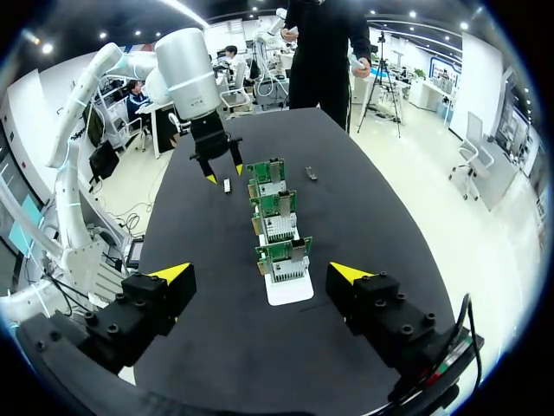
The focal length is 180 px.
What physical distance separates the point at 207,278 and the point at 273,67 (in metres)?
5.78

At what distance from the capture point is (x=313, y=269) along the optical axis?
1.031 ft

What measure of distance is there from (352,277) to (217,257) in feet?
1.03

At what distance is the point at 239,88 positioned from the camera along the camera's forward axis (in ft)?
6.72

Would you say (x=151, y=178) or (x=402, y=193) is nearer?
(x=402, y=193)

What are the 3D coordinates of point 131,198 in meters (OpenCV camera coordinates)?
(-1.593, -0.051, 1.726)

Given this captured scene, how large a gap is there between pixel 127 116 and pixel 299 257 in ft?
12.14

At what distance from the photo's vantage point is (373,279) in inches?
2.81

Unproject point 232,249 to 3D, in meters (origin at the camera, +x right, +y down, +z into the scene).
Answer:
(-0.070, 0.096, 0.363)

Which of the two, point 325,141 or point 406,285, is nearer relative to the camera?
point 406,285

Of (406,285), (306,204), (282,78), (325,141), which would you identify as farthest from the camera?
(282,78)

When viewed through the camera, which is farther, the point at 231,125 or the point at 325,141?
the point at 231,125

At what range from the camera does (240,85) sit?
6.681 ft

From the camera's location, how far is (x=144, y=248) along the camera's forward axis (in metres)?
0.38

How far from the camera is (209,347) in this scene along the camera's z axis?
9.14 inches

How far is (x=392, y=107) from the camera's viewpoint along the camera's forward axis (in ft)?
8.27

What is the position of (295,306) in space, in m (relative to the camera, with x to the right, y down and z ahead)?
(0.049, 0.177, 0.274)

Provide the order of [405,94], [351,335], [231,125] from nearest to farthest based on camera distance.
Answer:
1. [351,335]
2. [231,125]
3. [405,94]

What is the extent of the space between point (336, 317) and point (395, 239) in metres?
0.21

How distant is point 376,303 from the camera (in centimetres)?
5.7

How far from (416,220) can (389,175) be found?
54.9cm

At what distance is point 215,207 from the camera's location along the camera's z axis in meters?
0.44

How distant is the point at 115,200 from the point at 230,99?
6.664ft
